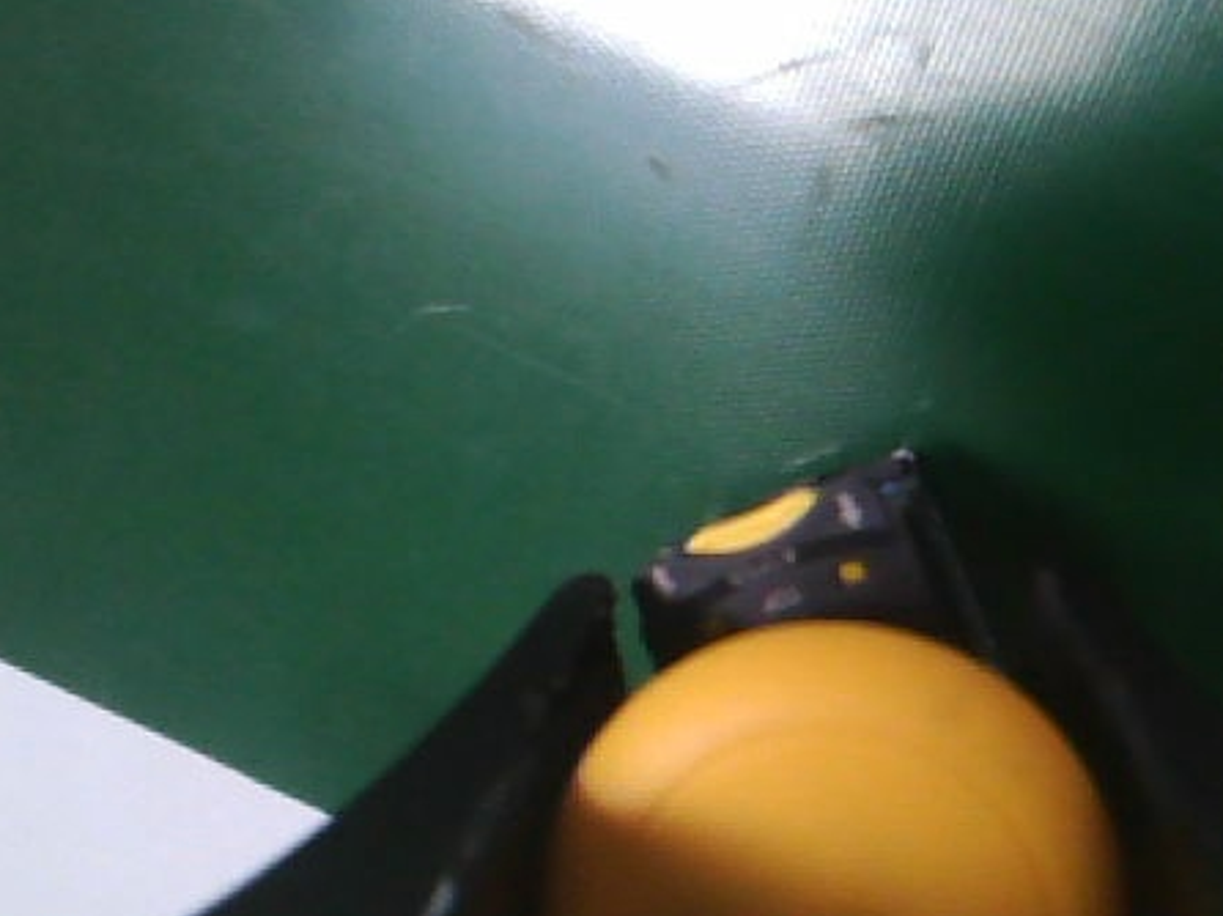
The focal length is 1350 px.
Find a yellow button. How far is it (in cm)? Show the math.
Pixel: (755, 527)
Opposite edges: (691, 553), (814, 500)
Apparent size = sqrt((814 - 691)^2 + (553 - 500)^2) = 134 px
Actual size: about 1.1 cm
Depth = focal length * actual size / apparent size = 1350 * 1.1 / 134 = 11.1 cm
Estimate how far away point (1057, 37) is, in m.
0.147
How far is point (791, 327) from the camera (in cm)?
15.5
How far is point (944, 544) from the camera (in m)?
0.119
